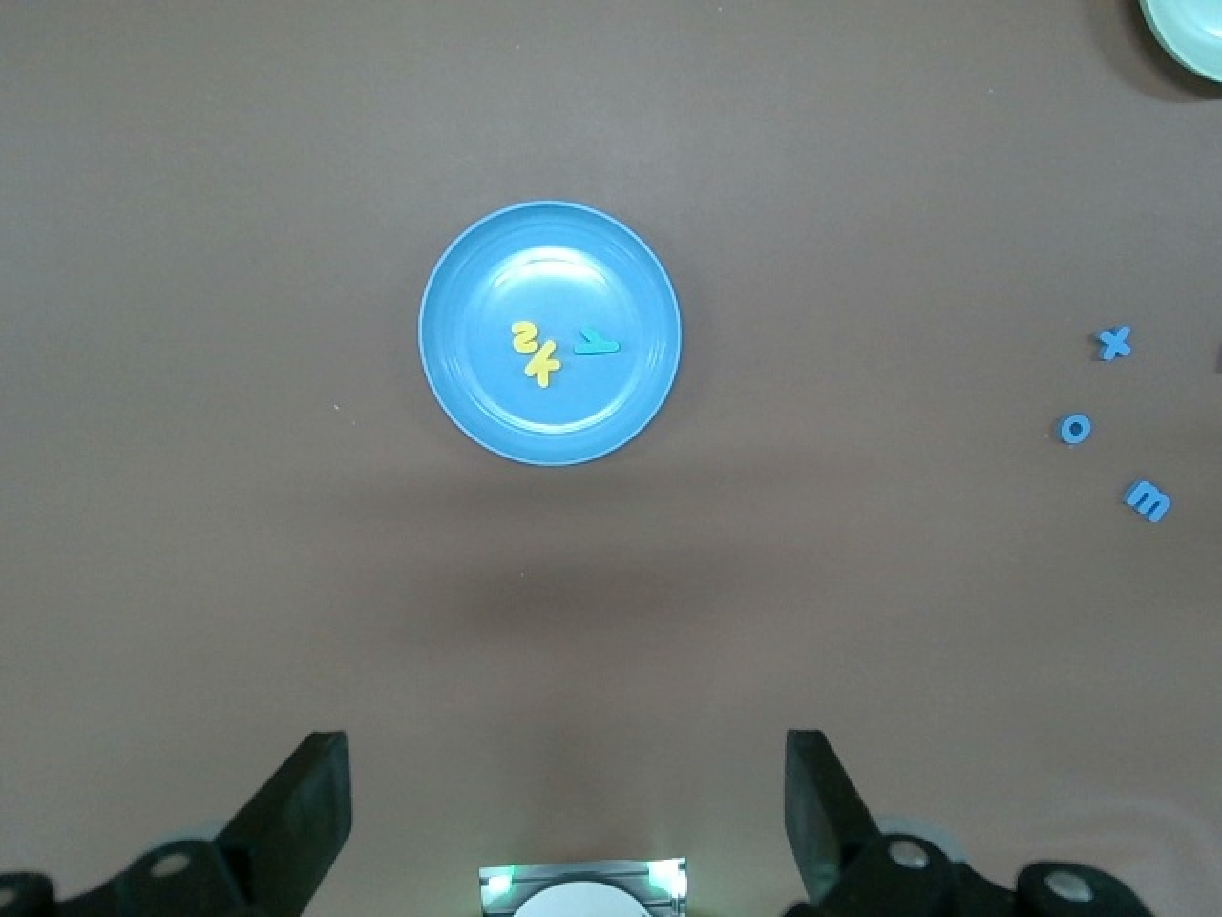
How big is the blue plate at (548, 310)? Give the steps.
True size ≈ 19.9 cm
Edges: (549, 201), (549, 465)
Size in the image = 465 − 201 = 264 px
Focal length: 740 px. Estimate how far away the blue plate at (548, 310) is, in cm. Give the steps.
Distance from the camera = focal length × true size / size in the image = 740 × 19.9 / 264 = 55.8 cm
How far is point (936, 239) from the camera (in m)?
0.581
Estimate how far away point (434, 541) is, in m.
0.618
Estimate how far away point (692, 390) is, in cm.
59.9
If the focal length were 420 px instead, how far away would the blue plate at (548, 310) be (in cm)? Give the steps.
Distance from the camera = focal length × true size / size in the image = 420 × 19.9 / 264 = 31.7 cm
